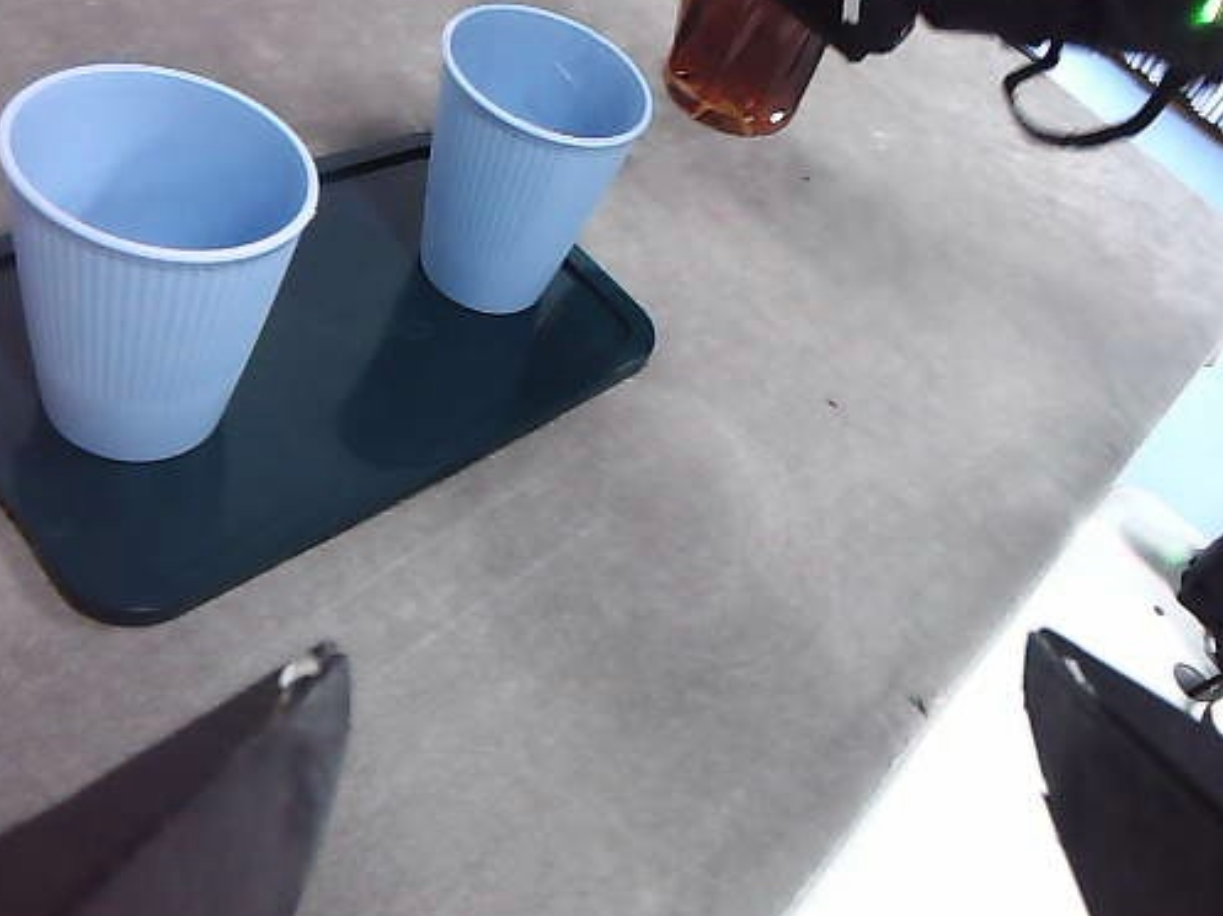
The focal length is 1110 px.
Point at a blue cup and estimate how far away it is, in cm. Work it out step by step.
Position in the image: (542, 104)
Opposite edges: (521, 308), (553, 14)
Size in pixels = √((553 - 521)² + (308 - 14)²) = 296 px
Real size ≈ 12.2 cm
Distance = focal length × real size / size in pixels = 1110 × 12.2 / 296 = 45.8 cm
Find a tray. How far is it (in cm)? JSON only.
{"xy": [380, 385], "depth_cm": 43.4}
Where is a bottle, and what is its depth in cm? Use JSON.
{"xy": [739, 65], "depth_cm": 60.7}
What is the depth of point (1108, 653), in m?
0.51
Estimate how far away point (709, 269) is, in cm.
58.0
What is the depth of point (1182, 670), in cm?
52.5
